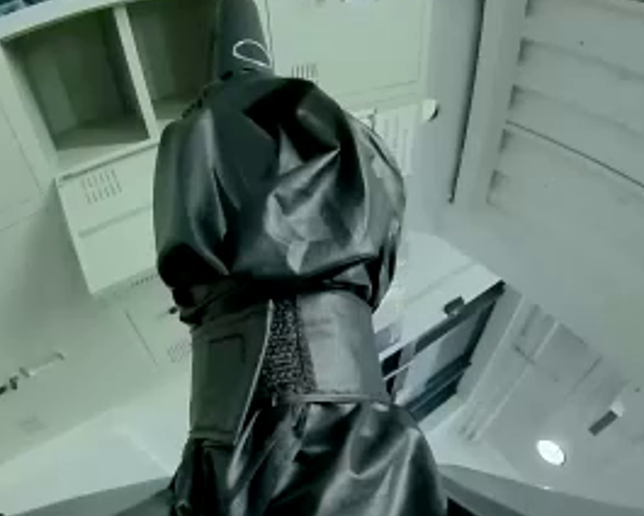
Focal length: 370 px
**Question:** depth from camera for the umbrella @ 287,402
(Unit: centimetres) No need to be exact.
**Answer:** 9

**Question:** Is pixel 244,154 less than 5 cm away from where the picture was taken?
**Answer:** no

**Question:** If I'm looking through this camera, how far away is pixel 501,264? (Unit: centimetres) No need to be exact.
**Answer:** 217

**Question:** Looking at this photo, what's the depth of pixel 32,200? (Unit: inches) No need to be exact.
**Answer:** 21

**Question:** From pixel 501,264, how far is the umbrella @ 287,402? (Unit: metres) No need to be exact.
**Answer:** 2.36

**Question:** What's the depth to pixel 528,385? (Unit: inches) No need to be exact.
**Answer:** 164

